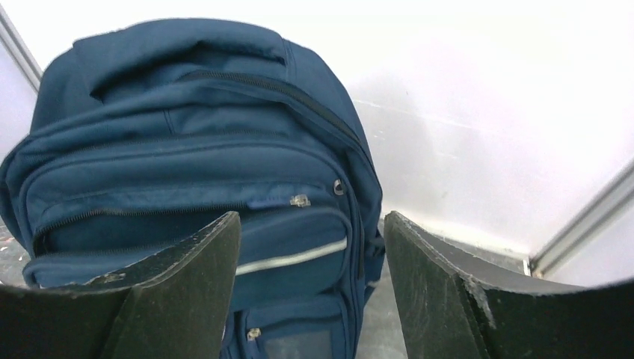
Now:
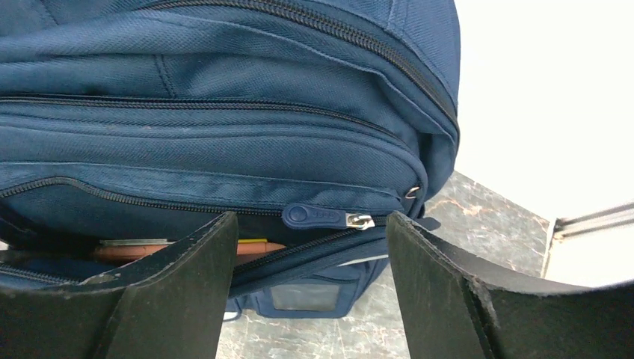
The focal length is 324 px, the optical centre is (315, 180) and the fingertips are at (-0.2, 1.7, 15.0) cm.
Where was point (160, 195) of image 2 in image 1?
[164, 203]
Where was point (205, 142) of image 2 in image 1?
[193, 155]
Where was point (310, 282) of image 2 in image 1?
[297, 330]
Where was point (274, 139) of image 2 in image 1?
[235, 149]
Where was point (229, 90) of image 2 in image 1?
[206, 127]
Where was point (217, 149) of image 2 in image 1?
[200, 160]
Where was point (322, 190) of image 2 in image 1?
[272, 187]
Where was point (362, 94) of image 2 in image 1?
[285, 122]
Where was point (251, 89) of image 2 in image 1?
[219, 124]
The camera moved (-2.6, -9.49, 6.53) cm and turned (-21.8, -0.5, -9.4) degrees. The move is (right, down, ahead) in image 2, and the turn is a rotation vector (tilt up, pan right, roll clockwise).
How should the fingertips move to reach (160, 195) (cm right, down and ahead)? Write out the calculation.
Match in image 1: (164, 203)
Lens distortion: small
Corrected for the turn = (164, 203) rotated by (21.8, 0.5, 9.4) degrees = (167, 50)
Disparity in y = 50 - 195 = -145 px
Pixels from centre = 50 - 180 = -130 px
Depth = (focal length * move down - pixels from centre * move ahead) / disparity = (324 * (-9.49) - (-130) * 6.53) / (-145) = (-3074.76 - (-848.9)) / (-145) = -2225.86 / (-145) = 15.4 cm
Right of the camera = (x - centre x) * depth / focal length = (160 - 315) * 15.4 / 324 = -7.4 cm
Down from the camera = (y - centre y) * depth / focal length = (195 - 180) * 15.4 / 324 = 0.7 cm
From the fingertips = (right, down, depth) - fingertips = (-7.4, 0.7, 15.4) - (-0.2, 1.7, 15.0) = (-7.2, -1.0, 0.4) cm
Would the fingertips close on that exact spot? no
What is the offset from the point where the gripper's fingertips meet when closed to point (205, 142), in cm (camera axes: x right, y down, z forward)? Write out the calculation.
Match in image 1: (193, 155)
Lens distortion: small
Corrected for the turn = (193, 155) rotated by (21.8, 0.5, 9.4) degrees = (199, -2)
Disparity in y = -2 - 142 = -144 px
Pixels from centre = -2 - 180 = -182 px
Depth = (focal length * move down - pixels from centre * move ahead) / disparity = (324 * (-9.49) - (-182) * 6.53) / (-144) = (-3074.76 - (-1188.46)) / (-144) = -1886.3 / (-144) = 13.1 cm
Right of the camera = (x - centre x) * depth / focal length = (205 - 315) * 13.1 / 324 = -4.4 cm
Down from the camera = (y - centre y) * depth / focal length = (142 - 180) * 13.1 / 324 = -1.5 cm
From the fingertips = (right, down, depth) - fingertips = (-4.4, -1.5, 13.1) - (-0.2, 1.7, 15.0) = (-4.2, -3.2, -1.9) cm
Would the fingertips close on that exact spot? no
